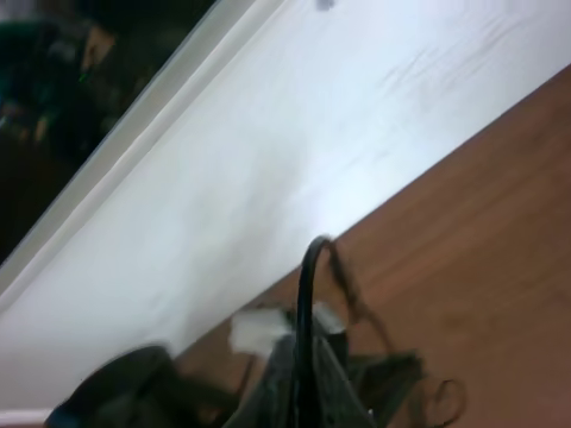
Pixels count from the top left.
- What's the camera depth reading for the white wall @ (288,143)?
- 50.8 centimetres
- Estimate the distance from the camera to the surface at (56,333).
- 69.0 centimetres
